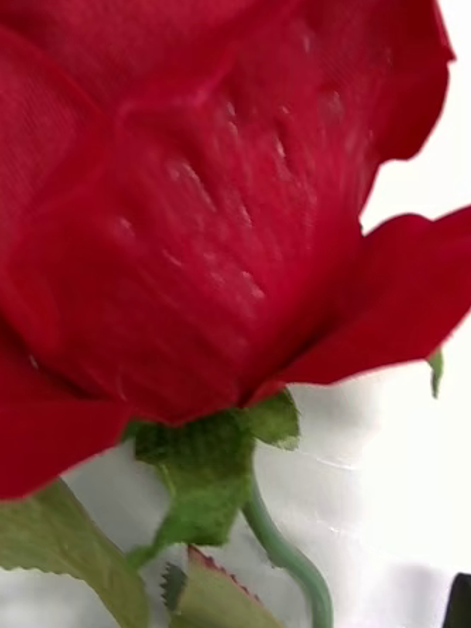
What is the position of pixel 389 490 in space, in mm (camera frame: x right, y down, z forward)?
(34, 39, 126)

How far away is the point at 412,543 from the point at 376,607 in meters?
0.017

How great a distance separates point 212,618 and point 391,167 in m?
0.094

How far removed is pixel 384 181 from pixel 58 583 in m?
0.109

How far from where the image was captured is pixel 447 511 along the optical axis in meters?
0.129

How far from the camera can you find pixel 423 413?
4.97 inches

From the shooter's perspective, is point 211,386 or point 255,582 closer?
point 211,386

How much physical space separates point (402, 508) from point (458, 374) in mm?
33

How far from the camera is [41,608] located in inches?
4.43

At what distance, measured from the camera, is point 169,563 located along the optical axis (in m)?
0.115

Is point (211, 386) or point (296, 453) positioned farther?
point (296, 453)

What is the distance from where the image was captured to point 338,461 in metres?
0.123

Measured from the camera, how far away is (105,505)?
11.4 cm

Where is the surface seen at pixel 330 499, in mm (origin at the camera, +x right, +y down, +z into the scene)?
(21, 41, 123)

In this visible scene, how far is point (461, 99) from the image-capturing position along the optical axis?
123 millimetres

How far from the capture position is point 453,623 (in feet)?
0.334

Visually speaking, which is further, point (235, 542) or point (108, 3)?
point (235, 542)

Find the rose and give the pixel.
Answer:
(167, 190)
